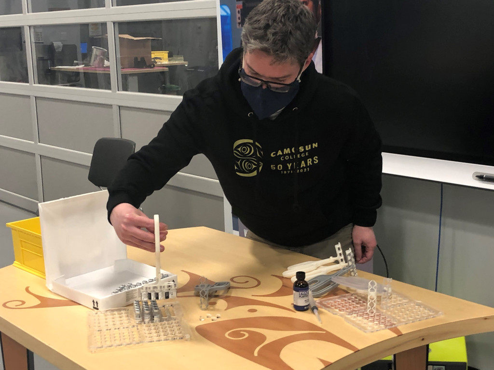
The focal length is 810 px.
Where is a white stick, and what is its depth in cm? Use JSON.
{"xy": [157, 248], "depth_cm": 173.7}
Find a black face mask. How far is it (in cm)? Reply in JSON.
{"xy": [267, 98], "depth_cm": 191.3}
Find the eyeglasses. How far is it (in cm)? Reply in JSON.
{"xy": [263, 82], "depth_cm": 187.8}
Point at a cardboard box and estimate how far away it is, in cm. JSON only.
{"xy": [89, 253], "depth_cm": 197.9}
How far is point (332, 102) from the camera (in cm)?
197.4
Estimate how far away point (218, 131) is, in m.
1.979
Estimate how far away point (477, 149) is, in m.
2.202
